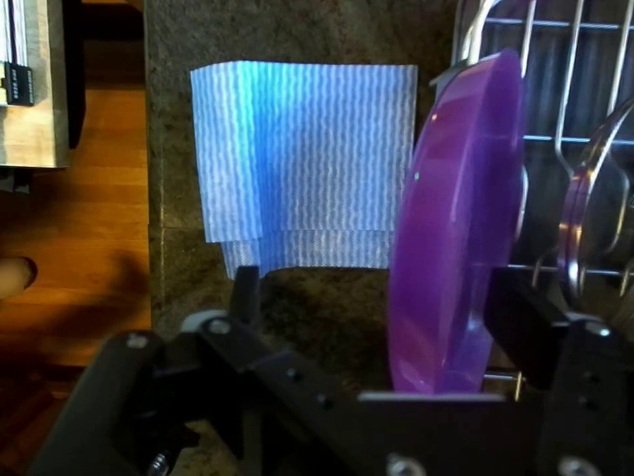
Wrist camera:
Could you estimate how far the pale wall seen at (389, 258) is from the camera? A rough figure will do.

The camera can't see the pale wall from here.

Which is farther from the spot the photo was taken from, the spot at (329, 271) or the spot at (448, 179)?

The spot at (329, 271).

Is the light-blue cloth seen at (317, 159) more than 30 inches from where the picture was taken?

Nope.

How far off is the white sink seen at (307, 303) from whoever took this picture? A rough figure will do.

No white sink in view, so I can't say.

How big is the depth gap between the spot at (107, 217) and the spot at (230, 134)? A rough figure will do.

Approximately 39 inches.

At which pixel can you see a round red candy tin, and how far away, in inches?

I can't spot any round red candy tin.

